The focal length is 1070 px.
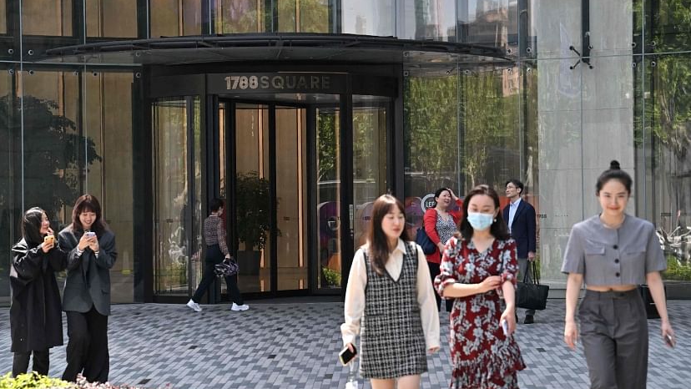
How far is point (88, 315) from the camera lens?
8883 millimetres

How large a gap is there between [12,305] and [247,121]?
9.39m

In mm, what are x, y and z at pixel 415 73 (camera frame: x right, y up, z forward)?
(1240, 2161, 18980)

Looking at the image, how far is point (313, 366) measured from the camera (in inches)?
442

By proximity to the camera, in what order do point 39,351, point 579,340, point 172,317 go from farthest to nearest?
point 172,317 > point 579,340 > point 39,351

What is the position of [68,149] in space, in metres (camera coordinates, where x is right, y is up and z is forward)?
(-4.66, 0.77, 18.14)

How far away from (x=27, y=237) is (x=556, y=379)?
5.02m

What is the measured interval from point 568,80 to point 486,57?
5.02ft

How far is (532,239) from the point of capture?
13742 mm

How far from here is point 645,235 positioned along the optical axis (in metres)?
6.43

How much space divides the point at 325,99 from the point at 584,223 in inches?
463

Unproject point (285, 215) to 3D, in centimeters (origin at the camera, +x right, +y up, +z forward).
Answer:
(-102, -36, 1835)

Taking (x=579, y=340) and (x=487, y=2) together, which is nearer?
(x=579, y=340)

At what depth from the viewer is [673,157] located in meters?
17.9

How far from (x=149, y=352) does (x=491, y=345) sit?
6.46m

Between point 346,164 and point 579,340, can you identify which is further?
point 346,164

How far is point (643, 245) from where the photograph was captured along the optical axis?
6391mm

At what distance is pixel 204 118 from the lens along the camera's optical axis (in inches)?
682

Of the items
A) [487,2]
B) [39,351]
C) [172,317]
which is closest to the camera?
[39,351]

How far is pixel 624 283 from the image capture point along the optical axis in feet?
20.9

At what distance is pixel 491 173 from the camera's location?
18938mm

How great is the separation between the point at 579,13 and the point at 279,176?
5908 mm
